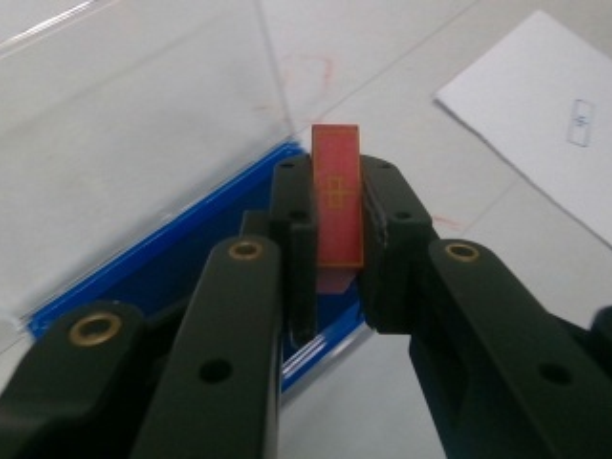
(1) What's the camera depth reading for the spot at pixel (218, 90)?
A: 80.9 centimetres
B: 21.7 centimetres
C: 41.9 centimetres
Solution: B
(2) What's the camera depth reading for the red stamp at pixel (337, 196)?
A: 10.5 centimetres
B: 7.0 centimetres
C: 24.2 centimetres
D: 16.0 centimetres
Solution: A
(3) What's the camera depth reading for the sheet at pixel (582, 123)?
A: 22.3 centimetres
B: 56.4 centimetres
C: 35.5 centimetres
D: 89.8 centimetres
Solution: A
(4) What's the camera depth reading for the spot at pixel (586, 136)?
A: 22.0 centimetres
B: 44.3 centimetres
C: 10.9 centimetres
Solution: A
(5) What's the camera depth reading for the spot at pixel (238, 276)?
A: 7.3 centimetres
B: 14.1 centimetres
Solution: A
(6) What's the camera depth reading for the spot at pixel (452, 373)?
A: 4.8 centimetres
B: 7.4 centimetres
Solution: B
